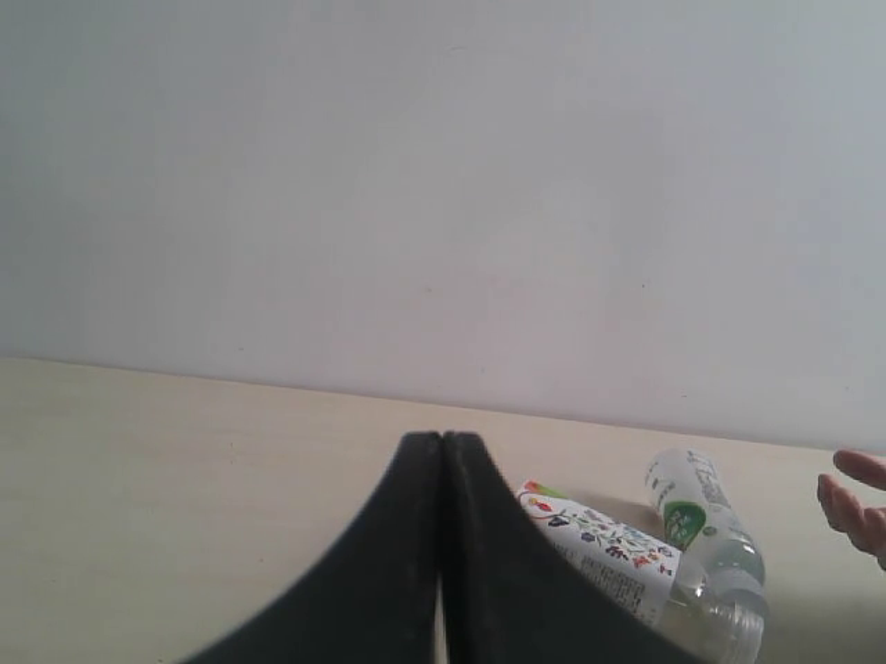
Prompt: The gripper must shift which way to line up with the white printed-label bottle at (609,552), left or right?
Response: Right

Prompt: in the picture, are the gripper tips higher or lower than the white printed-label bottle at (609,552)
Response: Higher

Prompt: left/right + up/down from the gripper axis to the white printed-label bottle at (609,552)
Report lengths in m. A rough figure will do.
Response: Right 0.11 m / down 0.23 m

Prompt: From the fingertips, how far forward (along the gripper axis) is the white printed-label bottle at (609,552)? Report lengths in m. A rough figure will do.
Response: ~0.25 m

